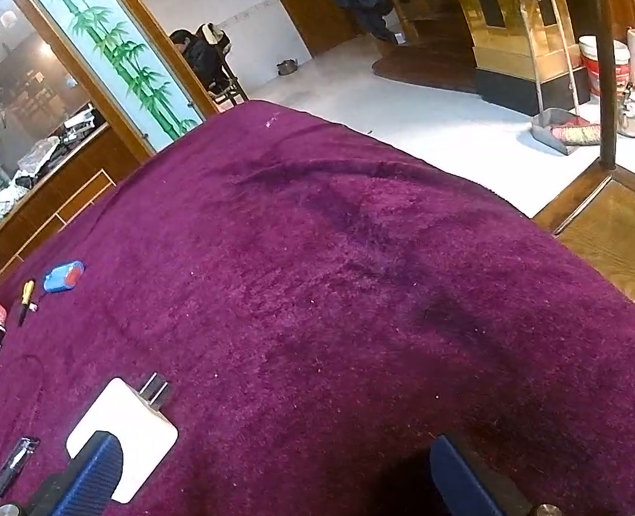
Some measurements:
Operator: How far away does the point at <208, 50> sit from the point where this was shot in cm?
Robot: 256.5 cm.
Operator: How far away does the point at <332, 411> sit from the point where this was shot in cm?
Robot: 13.5 cm.
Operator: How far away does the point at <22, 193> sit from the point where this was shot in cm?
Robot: 91.0 cm.
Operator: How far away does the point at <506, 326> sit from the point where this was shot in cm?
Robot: 12.5 cm.
